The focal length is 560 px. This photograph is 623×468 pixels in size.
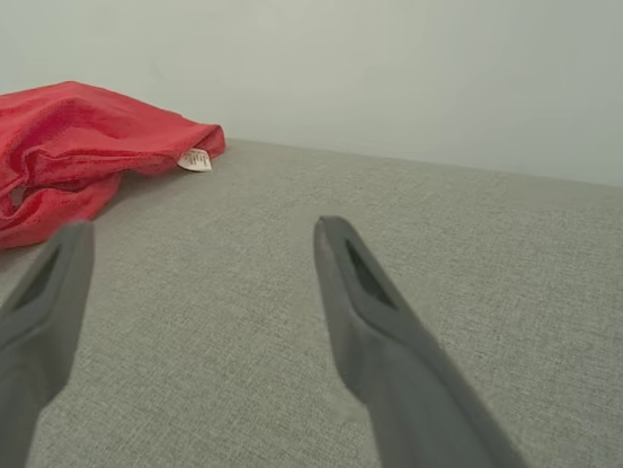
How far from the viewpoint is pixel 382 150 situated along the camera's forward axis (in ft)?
2.062

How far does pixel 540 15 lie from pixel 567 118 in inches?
3.77

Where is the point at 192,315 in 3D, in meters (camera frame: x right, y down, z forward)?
(-0.060, 0.041, 0.276)

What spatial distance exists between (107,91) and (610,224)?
0.383 metres

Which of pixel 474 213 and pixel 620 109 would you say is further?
pixel 620 109

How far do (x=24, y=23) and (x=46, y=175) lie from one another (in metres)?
0.621

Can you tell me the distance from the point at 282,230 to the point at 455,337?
129 mm

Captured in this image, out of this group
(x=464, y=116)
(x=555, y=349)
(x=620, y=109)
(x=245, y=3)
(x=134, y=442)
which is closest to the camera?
(x=134, y=442)

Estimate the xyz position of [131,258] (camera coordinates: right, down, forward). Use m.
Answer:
(-0.110, 0.015, 0.327)

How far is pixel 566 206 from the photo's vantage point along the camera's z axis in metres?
0.345

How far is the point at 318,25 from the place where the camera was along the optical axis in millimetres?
595

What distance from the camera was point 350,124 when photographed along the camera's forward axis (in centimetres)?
63.3

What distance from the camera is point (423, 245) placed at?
31.5 cm

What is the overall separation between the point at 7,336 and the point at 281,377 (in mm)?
172

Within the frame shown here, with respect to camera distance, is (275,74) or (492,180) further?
(275,74)

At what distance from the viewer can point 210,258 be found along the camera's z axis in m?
0.318

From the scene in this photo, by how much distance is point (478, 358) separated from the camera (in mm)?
240

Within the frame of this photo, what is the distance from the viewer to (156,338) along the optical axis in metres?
0.264

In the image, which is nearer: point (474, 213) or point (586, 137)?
point (474, 213)

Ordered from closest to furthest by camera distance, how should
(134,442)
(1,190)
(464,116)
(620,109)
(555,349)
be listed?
1. (134,442)
2. (555,349)
3. (1,190)
4. (620,109)
5. (464,116)

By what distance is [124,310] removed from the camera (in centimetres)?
28.5

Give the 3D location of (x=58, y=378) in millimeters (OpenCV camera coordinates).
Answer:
(-40, 23, 82)

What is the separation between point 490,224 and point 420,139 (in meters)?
0.288
